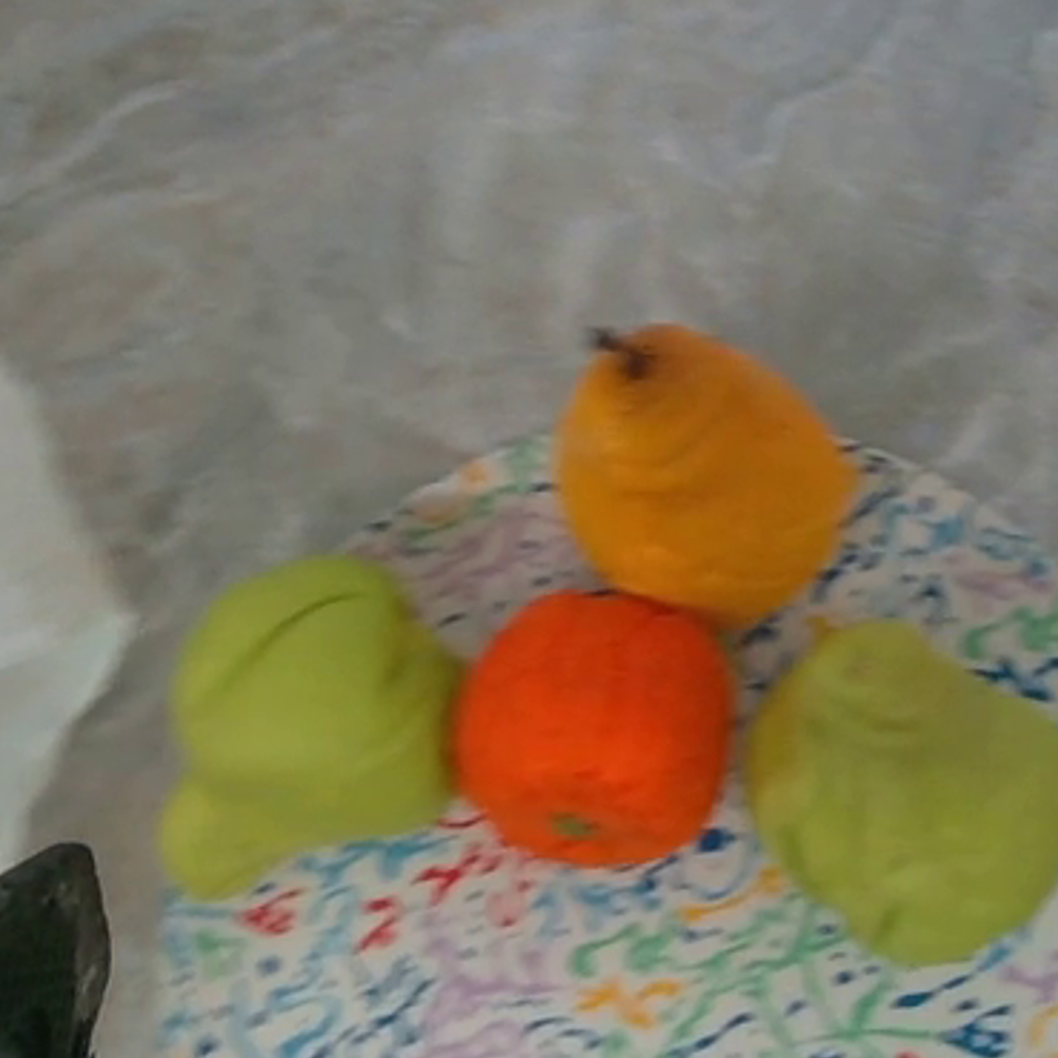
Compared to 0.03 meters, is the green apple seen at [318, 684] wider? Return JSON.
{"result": true}
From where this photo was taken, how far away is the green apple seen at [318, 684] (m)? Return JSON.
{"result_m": 0.234}
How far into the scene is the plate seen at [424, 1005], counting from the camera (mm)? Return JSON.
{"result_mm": 270}
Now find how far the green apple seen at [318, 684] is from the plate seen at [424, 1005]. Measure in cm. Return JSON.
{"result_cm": 9.3}
